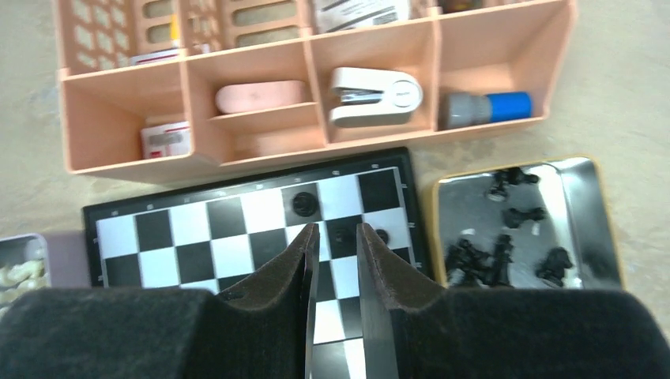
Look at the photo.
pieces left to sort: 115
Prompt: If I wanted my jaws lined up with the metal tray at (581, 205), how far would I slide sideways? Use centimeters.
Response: 18.5 cm right

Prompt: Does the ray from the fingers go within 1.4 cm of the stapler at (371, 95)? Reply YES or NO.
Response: NO

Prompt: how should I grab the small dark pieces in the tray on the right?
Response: one at a time, with a light grip

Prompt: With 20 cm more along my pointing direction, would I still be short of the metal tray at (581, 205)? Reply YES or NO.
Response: NO

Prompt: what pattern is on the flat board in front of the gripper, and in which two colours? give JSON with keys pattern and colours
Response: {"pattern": "checkered", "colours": ["black", "white"]}

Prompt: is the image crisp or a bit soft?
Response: a bit soft

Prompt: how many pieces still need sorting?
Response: 115 pieces

